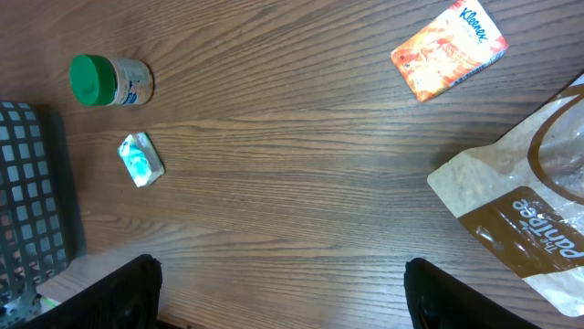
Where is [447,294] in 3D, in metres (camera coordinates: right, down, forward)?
(0.039, 0.033, 0.073)

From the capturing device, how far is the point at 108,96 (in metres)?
0.389

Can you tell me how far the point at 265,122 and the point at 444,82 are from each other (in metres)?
0.201

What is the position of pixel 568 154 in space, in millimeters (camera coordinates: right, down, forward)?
(195, -6, 204)

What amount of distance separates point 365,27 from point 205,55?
0.211 meters

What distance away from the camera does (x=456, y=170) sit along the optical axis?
0.826ft

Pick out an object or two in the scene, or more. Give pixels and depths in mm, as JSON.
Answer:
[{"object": "bag", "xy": [528, 210], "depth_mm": 216}, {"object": "orange packet", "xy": [448, 50], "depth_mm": 240}]

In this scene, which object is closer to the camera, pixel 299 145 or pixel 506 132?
pixel 506 132

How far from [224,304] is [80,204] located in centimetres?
39.3

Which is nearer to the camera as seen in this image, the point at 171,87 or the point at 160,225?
the point at 171,87

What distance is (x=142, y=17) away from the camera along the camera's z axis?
1.414ft

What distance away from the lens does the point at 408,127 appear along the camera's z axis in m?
0.292

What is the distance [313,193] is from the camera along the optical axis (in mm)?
356

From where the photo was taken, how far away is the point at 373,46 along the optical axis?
29.3 centimetres

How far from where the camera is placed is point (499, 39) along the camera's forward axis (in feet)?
0.736

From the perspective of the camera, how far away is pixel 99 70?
37.2 centimetres

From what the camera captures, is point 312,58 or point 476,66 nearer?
point 476,66

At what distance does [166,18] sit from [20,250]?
0.489 m
